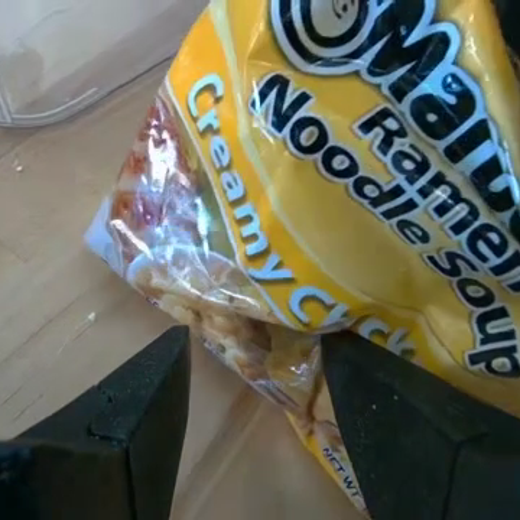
Lining the jaws up with the yellow Maruchan noodle packet located at column 344, row 149 requires a translation of 0 in right and 2 in up.
